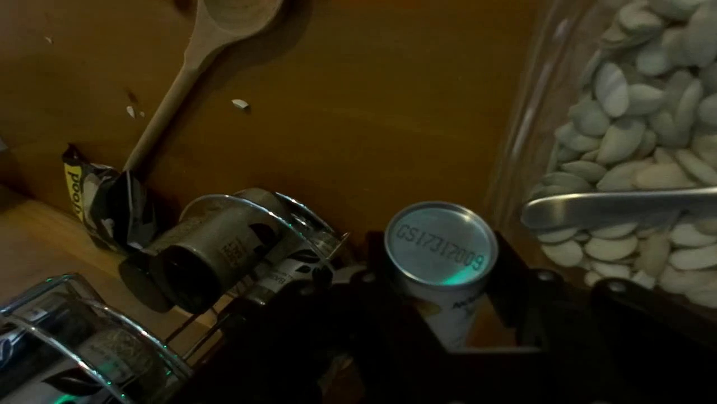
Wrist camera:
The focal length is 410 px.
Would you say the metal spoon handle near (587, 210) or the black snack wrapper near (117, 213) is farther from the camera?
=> The black snack wrapper
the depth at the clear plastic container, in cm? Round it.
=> ~15 cm
